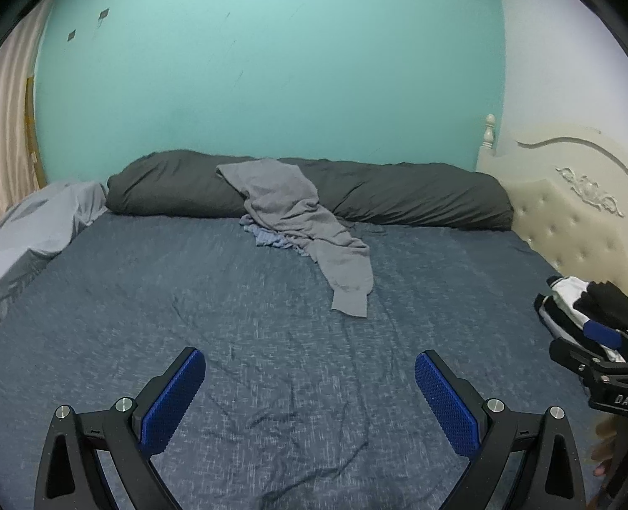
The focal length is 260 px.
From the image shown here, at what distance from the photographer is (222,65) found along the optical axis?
86.6 centimetres

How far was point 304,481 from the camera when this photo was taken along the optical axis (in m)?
0.236

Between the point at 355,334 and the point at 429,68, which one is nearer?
the point at 355,334

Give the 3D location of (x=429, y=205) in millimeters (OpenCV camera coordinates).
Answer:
(459, -202, 934)

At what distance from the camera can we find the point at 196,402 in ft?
1.028

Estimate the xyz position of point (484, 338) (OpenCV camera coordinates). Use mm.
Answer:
(399, 188, 474)

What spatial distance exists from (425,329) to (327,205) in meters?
0.560

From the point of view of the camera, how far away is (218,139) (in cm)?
104.3

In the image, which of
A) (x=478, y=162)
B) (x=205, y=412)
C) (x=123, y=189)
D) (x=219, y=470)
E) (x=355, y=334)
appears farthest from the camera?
(x=478, y=162)

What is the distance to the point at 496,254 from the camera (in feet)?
2.670

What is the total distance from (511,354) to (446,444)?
297mm

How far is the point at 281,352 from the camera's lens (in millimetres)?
425

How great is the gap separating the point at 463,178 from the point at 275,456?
1.205m

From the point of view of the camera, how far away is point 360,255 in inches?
28.99

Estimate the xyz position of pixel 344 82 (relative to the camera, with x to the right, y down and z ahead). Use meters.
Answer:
(0.142, -0.791, 0.972)

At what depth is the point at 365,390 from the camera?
372 millimetres

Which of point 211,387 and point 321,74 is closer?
point 211,387

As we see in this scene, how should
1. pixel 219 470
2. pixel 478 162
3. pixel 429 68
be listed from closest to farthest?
1. pixel 219 470
2. pixel 429 68
3. pixel 478 162

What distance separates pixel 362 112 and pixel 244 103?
539mm

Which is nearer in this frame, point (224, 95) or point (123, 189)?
point (123, 189)

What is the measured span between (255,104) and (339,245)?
0.769 metres

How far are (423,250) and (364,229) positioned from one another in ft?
0.726

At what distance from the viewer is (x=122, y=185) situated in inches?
30.52
